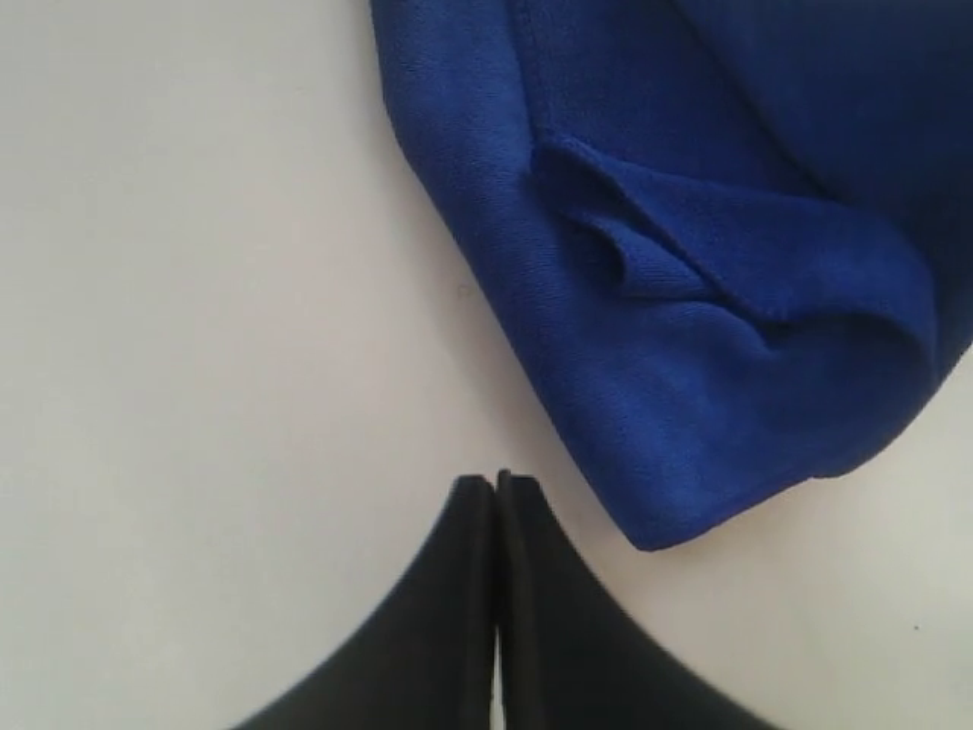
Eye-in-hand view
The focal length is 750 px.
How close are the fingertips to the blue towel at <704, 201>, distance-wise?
Around 7.9in to the blue towel at <704, 201>.
